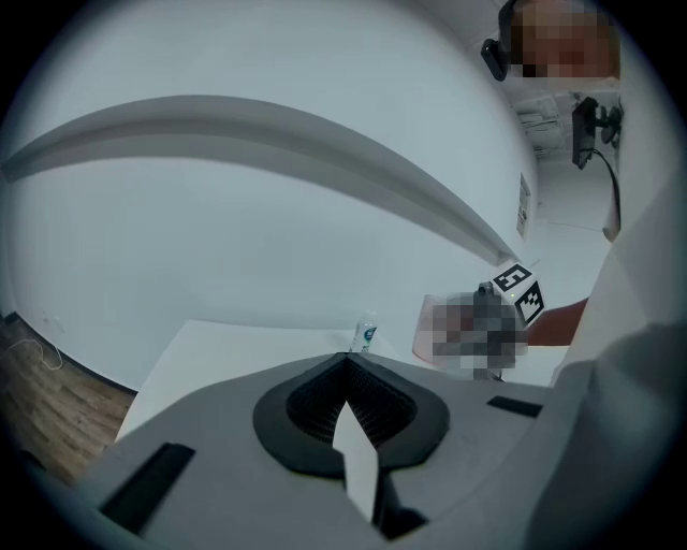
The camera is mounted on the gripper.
For the log: distance between point (x=371, y=371) and point (x=461, y=184) (centimetres)?
Answer: 87.8 cm.
Which object has the greater depth, point (x=293, y=221) or point (x=346, y=359)?
Answer: Point (x=293, y=221).
I'm wondering how far point (x=392, y=191) is from point (x=293, y=221). (Unit: centimetres)
Answer: 45.0 cm.
Of the two, point (x=469, y=249) and point (x=301, y=294), which is closest to the camera?
Answer: Point (x=301, y=294).
Which is the closer of the two, point (x=371, y=371) or point (x=392, y=191)?
Answer: Point (x=371, y=371).
Has point (x=461, y=184) got more than 30 cm of space between it and the camera? Write 1 for yes and 0 for no.
Answer: 1
distance from point (x=469, y=249) to point (x=346, y=359) (centimetres)?
Answer: 125.7 cm.
